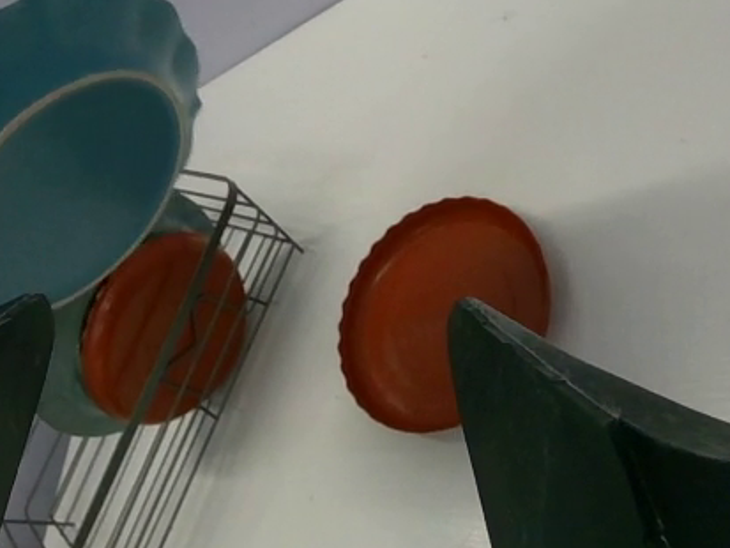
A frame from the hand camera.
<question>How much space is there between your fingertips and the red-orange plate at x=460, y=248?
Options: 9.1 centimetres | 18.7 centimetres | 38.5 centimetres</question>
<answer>38.5 centimetres</answer>
